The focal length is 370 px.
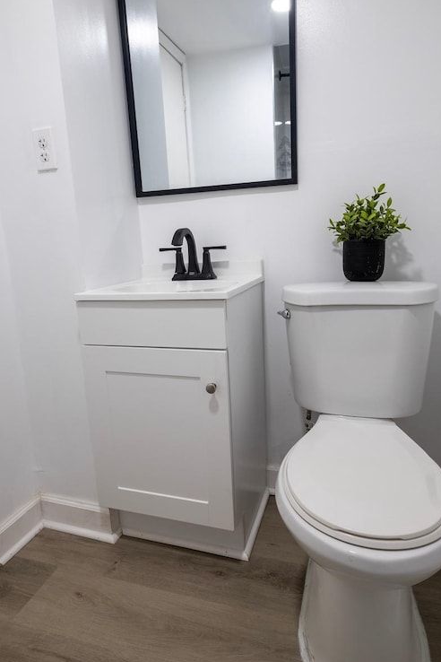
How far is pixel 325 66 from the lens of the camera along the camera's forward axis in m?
1.11

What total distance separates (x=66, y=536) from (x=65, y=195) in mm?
1132

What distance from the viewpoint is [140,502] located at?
45.5 inches

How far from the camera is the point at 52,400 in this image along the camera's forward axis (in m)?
1.26

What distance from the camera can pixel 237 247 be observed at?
1313 mm

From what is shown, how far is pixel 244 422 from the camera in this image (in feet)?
3.68

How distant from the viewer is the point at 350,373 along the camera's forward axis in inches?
41.2

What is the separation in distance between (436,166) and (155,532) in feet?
4.81

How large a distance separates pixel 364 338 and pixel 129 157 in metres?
1.04

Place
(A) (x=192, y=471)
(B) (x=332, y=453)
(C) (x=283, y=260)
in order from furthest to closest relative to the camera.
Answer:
1. (C) (x=283, y=260)
2. (A) (x=192, y=471)
3. (B) (x=332, y=453)

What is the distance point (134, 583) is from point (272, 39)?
171 centimetres

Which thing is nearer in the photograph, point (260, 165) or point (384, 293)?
point (384, 293)

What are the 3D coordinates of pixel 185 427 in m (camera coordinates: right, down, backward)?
(-0.09, 0.26, -1.04)

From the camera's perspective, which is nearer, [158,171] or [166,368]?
[166,368]

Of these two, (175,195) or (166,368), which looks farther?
(175,195)

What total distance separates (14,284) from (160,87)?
0.85 metres

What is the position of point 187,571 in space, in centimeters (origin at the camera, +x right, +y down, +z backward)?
(-10, 72, -115)

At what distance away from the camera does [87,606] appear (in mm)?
1057

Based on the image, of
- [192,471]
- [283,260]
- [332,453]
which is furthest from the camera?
[283,260]

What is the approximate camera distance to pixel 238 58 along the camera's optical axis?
46.8 inches

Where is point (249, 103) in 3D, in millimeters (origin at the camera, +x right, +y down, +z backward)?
(99, -766, -1201)

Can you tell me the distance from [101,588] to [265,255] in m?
1.14

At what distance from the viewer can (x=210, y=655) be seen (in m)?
0.91
